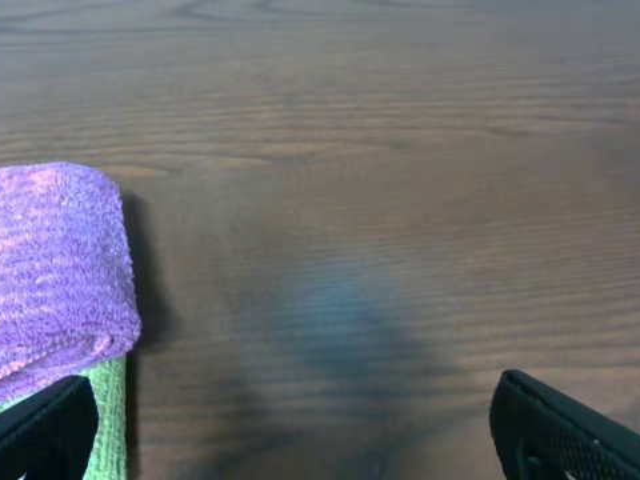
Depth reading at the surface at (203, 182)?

About 291mm from the camera.

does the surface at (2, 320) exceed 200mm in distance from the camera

no

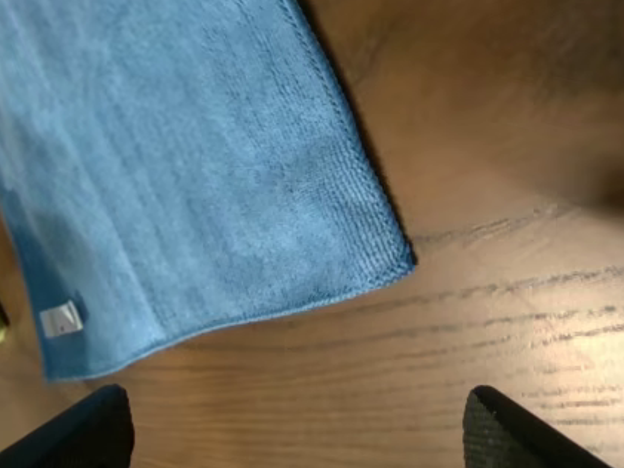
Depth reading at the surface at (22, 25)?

About 257mm from the camera.

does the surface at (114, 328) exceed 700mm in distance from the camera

no

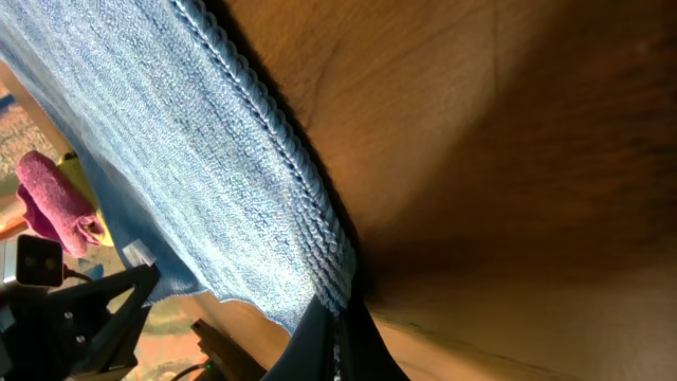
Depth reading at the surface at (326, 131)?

About 63mm from the camera.

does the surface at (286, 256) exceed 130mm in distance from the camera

no

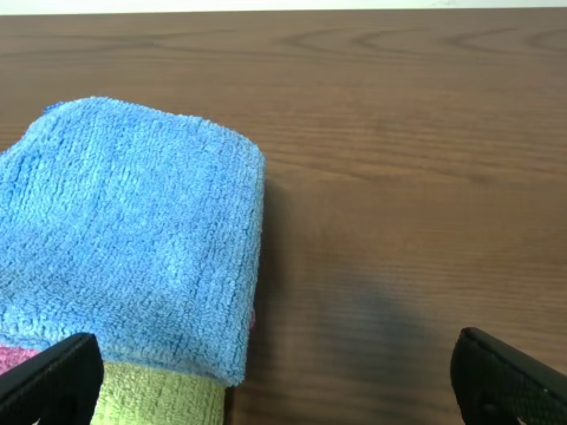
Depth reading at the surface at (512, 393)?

About 74mm from the camera.

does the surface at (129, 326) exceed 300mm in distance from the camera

no

